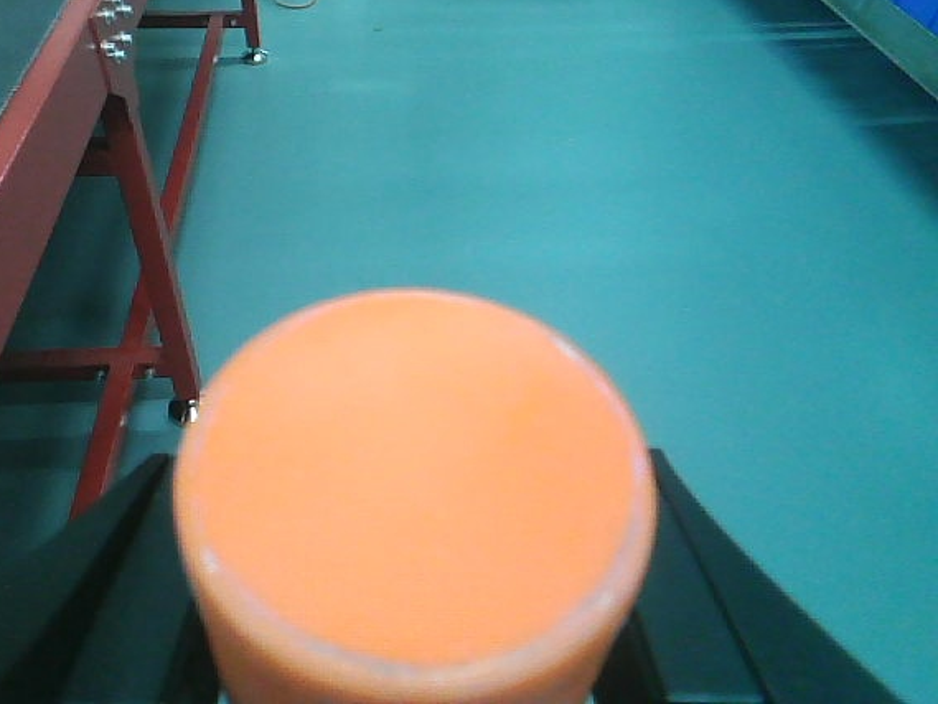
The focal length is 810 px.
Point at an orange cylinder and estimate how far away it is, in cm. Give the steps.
Position in the image: (414, 464)
Opposite edges: (173, 496), (656, 496)
Size in pixels = 656 - 173 = 483 px
Physical size ≈ 5.0 cm
Distance = focal length * physical size / size in pixels = 810 * 5.0 / 483 = 8.4 cm
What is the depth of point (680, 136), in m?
2.096
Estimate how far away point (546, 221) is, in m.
1.841
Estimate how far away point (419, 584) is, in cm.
7.7
